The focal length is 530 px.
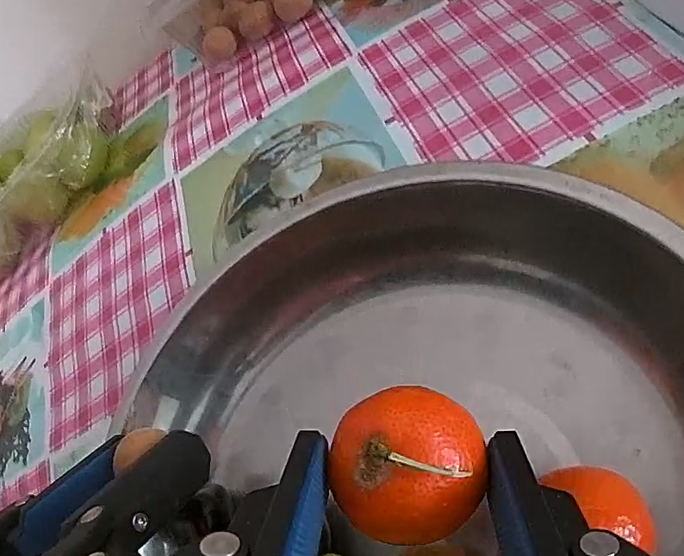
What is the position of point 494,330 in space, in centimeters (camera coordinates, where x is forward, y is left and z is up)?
(16.5, -4.9, -1.7)

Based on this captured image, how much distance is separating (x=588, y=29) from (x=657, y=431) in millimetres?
183

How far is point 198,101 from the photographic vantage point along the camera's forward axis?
1.115 feet

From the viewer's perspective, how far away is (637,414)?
131 mm

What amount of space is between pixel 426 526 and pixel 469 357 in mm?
74

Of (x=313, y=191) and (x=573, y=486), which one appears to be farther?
(x=313, y=191)

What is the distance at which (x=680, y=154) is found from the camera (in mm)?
161

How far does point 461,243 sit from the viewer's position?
173 millimetres

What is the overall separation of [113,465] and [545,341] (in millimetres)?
147

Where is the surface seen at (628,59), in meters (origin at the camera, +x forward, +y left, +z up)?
(0.191, -0.121, 0.098)

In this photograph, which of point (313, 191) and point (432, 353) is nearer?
point (432, 353)

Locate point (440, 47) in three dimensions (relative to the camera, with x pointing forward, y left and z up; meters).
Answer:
(0.244, -0.047, 0.116)

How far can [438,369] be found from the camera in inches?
6.70

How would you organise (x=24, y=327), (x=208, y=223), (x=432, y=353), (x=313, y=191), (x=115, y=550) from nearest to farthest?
1. (x=115, y=550)
2. (x=432, y=353)
3. (x=313, y=191)
4. (x=208, y=223)
5. (x=24, y=327)

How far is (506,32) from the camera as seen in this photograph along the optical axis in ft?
0.754

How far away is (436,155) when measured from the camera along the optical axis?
0.707 feet

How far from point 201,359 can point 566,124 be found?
17.0cm

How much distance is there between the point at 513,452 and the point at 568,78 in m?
0.171

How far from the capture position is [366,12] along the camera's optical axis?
287 mm

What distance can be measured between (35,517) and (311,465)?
97 millimetres

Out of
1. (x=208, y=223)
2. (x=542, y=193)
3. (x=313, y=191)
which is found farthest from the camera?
(x=208, y=223)

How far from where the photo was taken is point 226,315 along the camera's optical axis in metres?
0.196

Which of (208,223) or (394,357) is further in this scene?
(208,223)
